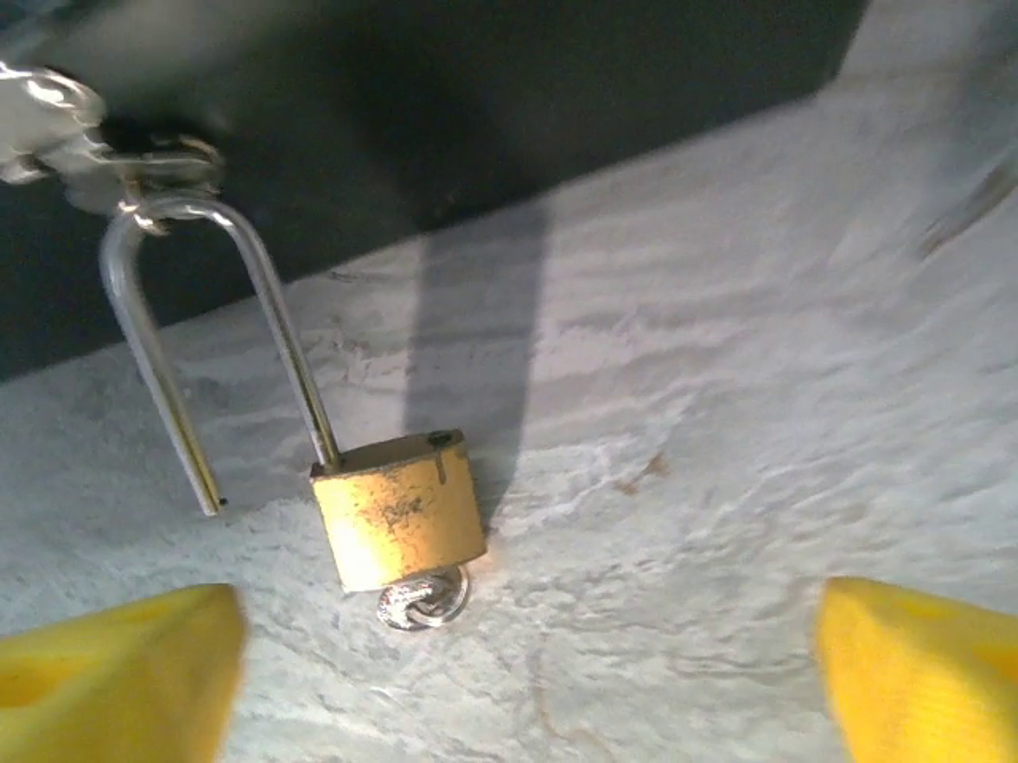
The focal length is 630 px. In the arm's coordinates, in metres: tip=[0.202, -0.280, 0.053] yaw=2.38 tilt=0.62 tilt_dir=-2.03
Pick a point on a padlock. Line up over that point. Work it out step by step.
Padlock: at (400, 509)
Going straight down, the gripper lands at: (563, 577)
Offset right in the picture ≈ -0.028 m
Offset up in the picture ≈ 0.015 m
Picture right, in the arm's axes = (cos(yaw), sin(yaw)) = (cos(2.38), sin(2.38)) = (-0.724, 0.690)
Picture up, in the arm's axes = (-sin(yaw), cos(yaw)) = (-0.690, -0.724)
Move = offset right * picture right + offset up * picture up = -0.028 * (-0.724, 0.690) + 0.015 * (-0.690, -0.724) = (0.010, -0.030) m
Target = tip + move = (0.202, -0.280) + (0.010, -0.030) = (0.212, -0.310) m
Distance to move = sqrt(0.010^2 + (-0.030)^2) = 0.032 m
Lined up already (within 0.02 m)? 0.032 >= 0.02, so no
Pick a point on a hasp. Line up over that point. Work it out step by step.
Hasp: at (112, 161)
Going straight down, the gripper lands at: (563, 577)
Offset right in the picture ≈ -0.051 m
Offset up in the picture ≈ 0.063 m
Picture right, in the arm's axes = (cos(yaw), sin(yaw)) = (cos(2.38), sin(2.38)) = (-0.724, 0.690)
Picture up, in the arm's axes = (-sin(yaw), cos(yaw)) = (-0.690, -0.724)
Move = offset right * picture right + offset up * picture up = -0.051 * (-0.724, 0.690) + 0.063 * (-0.690, -0.724) = (-0.007, -0.081) m
Target = tip + move = (0.202, -0.280) + (-0.007, -0.081) = (0.195, -0.361) m
Distance to move = sqrt((-0.007)^2 + (-0.081)^2) = 0.081 m
Lined up already (within 0.02 m)? 0.081 >= 0.02, so no
